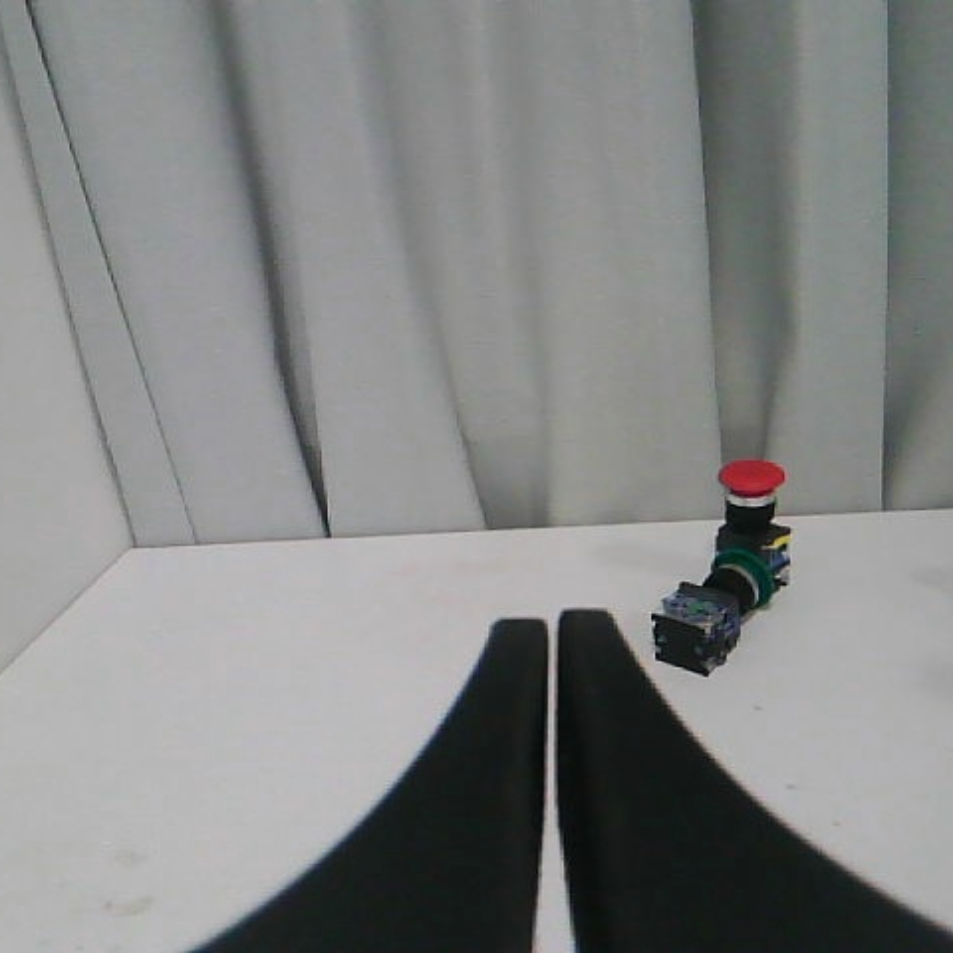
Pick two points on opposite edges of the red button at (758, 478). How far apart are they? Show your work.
Actual size ≈ 3.7 cm
Opposite edges: (719, 478), (785, 478)
Size in pixels = 785 - 719 = 66 px
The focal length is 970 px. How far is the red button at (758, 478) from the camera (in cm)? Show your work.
Distance from the camera = focal length * actual size / size in pixels = 970 * 3.7 / 66 = 54.4 cm
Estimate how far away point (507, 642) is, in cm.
10.6
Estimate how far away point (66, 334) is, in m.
0.648
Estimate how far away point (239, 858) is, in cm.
42.3
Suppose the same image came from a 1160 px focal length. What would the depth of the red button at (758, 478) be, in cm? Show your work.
Distance from the camera = focal length * actual size / size in pixels = 1160 * 3.7 / 66 = 65.0 cm
